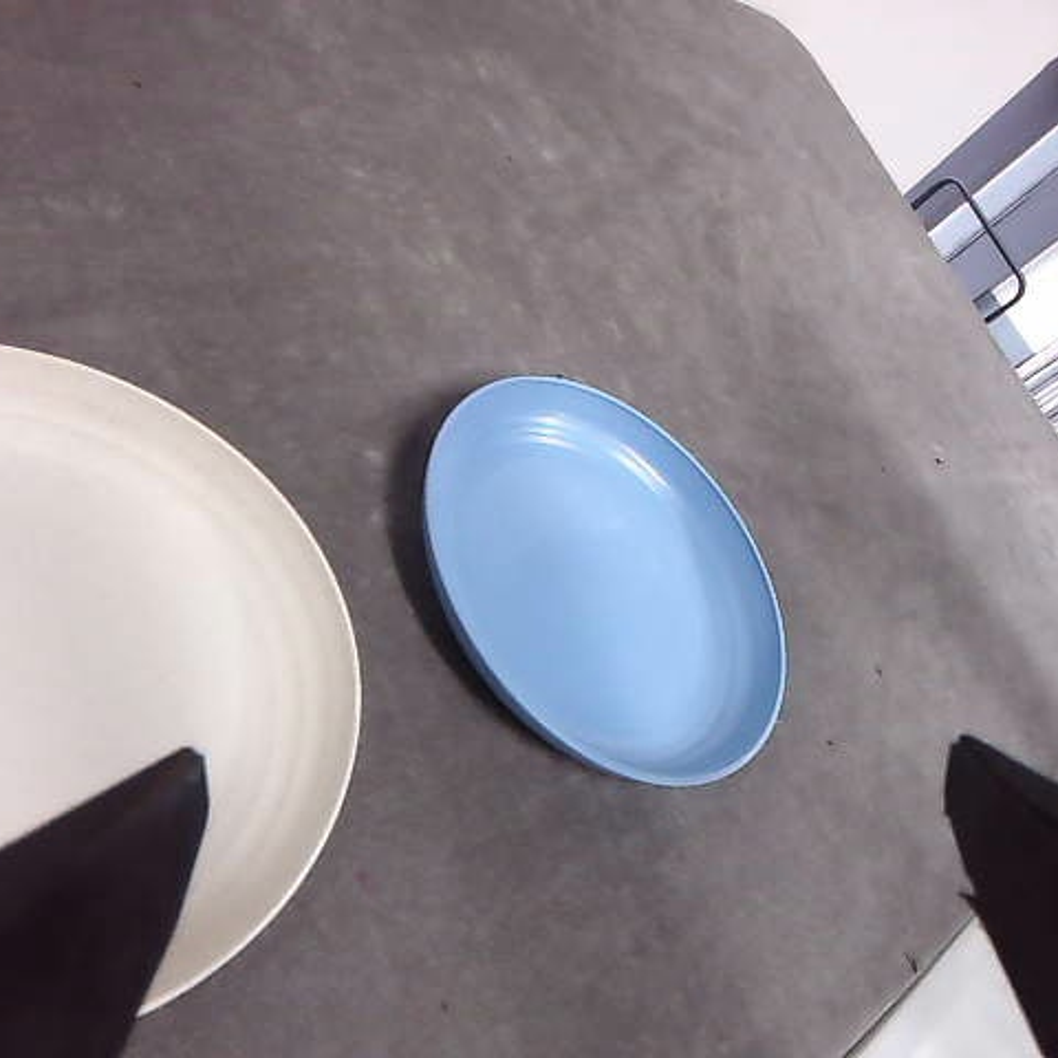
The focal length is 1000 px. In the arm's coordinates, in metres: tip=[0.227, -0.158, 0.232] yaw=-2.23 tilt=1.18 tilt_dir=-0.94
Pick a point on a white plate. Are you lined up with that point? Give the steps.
White plate: at (95, 596)
Spot straight below the gripper: below the picture
Error right in the picture: about -0.052 m
Error up in the picture: about 0.137 m
Picture right, in the arm's axes = (cos(yaw), sin(yaw)) = (cos(-2.23), sin(-2.23)) = (-0.612, -0.790)
Picture up, in the arm's axes = (-sin(yaw), cos(yaw)) = (0.790, -0.612)
Move = error right * picture right + error up * picture up = -0.052 * (-0.612, -0.790) + 0.137 * (0.790, -0.612) = (0.140, -0.043) m
Target = tip + move = (0.227, -0.158) + (0.140, -0.043) = (0.367, -0.201) m
Distance to move = sqrt(0.140^2 + (-0.043)^2) = 0.146 m
Lined up (within 0.02 m)? 0.146 >= 0.02, so no
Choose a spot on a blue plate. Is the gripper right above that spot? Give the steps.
Blue plate: at (600, 574)
Spot straight below the gripper: below the picture
Error right in the picture: about 0.140 m
Error up in the picture: about 0.230 m
Picture right, in the arm's axes = (cos(yaw), sin(yaw)) = (cos(-2.23), sin(-2.23)) = (-0.612, -0.790)
Picture up, in the arm's axes = (-sin(yaw), cos(yaw)) = (0.790, -0.612)
Move = error right * picture right + error up * picture up = 0.140 * (-0.612, -0.790) + 0.230 * (0.790, -0.612) = (0.096, -0.251) m
Target = tip + move = (0.227, -0.158) + (0.096, -0.251) = (0.323, -0.409) m
Distance to move = sqrt(0.096^2 + (-0.251)^2) = 0.269 m
Lined up (within 0.02 m)? 0.269 >= 0.02, so no
